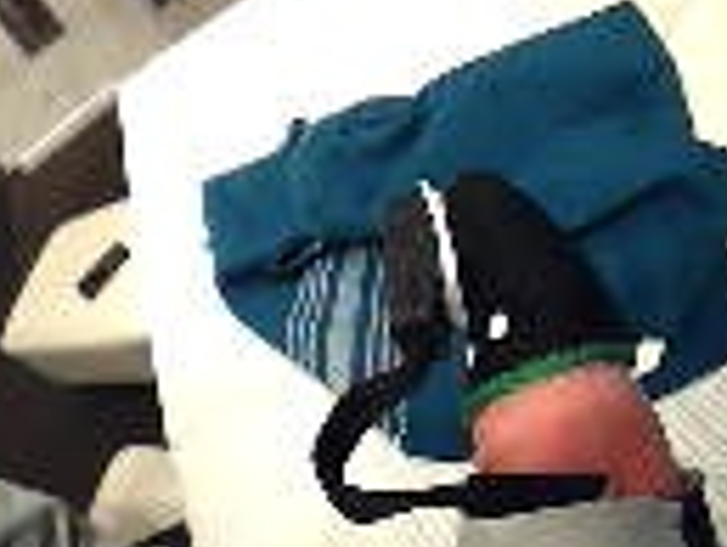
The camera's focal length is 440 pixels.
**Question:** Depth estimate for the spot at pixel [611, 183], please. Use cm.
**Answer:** Estimated at 24.1 cm.

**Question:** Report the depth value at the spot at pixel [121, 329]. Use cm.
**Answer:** I'd estimate 79.8 cm.

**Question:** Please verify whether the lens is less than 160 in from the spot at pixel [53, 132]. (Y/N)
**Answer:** Y

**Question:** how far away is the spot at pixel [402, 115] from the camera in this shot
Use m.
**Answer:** 0.297 m or so.

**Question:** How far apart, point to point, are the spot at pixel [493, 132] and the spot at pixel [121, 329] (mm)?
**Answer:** Around 794 mm.

